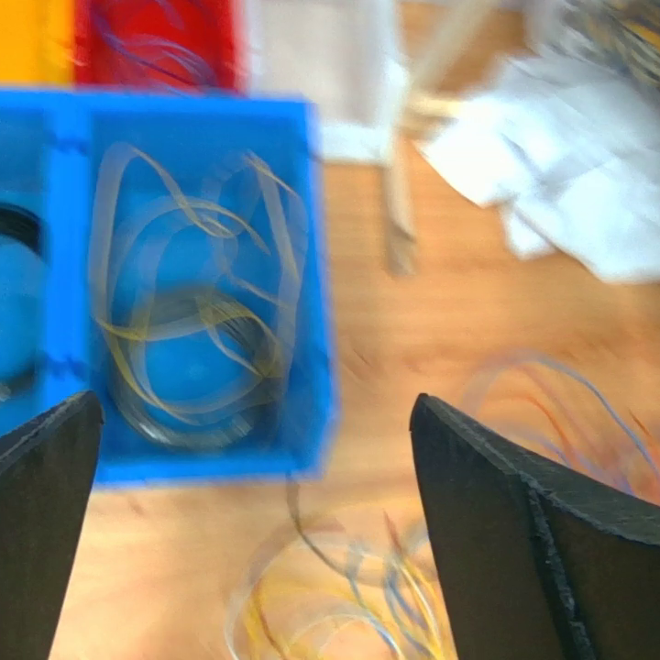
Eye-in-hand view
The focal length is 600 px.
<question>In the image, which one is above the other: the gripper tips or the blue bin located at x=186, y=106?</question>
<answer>In the image, the blue bin located at x=186, y=106 is above the gripper tips.</answer>
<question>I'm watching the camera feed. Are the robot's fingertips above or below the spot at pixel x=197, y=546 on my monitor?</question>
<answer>The robot's fingertips appear above the spot at pixel x=197, y=546 in the frame.</answer>
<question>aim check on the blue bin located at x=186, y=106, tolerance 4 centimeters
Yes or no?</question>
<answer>No.</answer>
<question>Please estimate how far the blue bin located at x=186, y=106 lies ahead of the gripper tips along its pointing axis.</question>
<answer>265 millimeters more.</answer>
